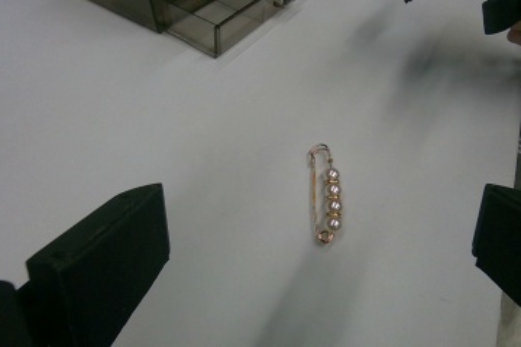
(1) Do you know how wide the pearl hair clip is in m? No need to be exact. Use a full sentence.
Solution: A gripper closing on the pearl hair clip needs an opening of about 0.02 m.
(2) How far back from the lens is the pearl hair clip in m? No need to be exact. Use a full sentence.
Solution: The camera depth at the pearl hair clip is 0.20 m.
